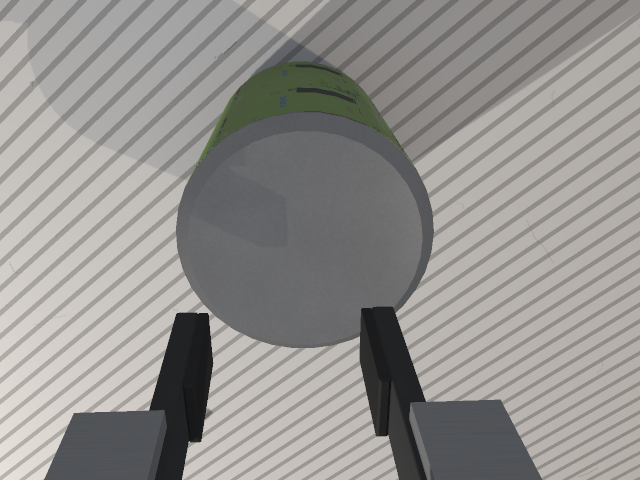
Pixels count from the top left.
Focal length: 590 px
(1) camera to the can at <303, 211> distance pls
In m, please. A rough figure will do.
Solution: The camera is separated from the can at <303, 211> by 0.16 m.
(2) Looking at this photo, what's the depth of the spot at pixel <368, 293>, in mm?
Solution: The spot at pixel <368, 293> appears at a camera distance of 172 mm.
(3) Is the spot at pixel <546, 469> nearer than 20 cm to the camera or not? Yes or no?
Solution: no
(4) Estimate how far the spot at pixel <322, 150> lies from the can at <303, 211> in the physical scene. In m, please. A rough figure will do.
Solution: The vector from the can at <303, 211> to the spot at pixel <322, 150> has a length of 0.02 m.
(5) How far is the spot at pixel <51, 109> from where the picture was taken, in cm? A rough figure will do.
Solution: Seen from the camera, the spot at pixel <51, 109> lies at a depth of 25 cm.
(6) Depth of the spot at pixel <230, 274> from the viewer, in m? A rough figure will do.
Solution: The z-distance from the camera to the spot at pixel <230, 274> is 0.17 m.
